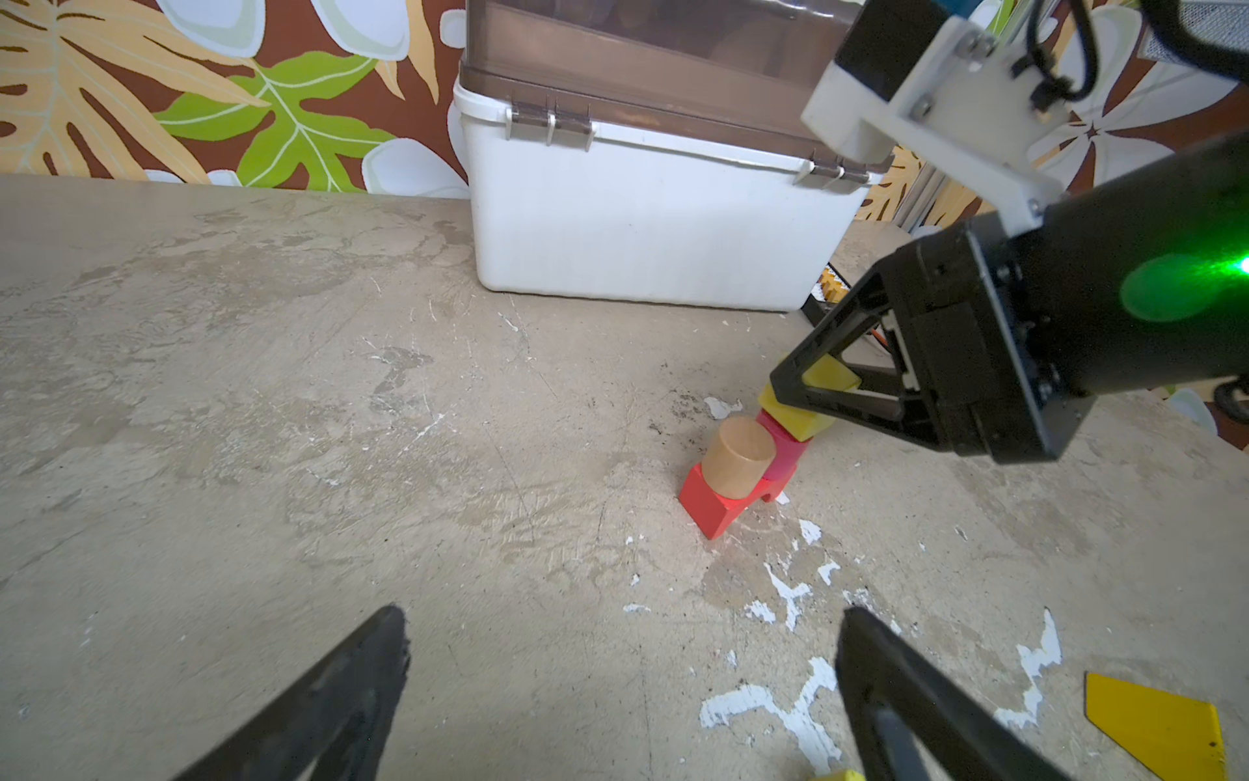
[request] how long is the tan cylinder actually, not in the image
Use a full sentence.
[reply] At its longest, the tan cylinder measures roughly 40 millimeters.
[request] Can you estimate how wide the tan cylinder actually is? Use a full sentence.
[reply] The breadth of the tan cylinder is about 28 millimeters.
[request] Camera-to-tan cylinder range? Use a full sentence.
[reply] The depth of the tan cylinder is 210 millimeters.
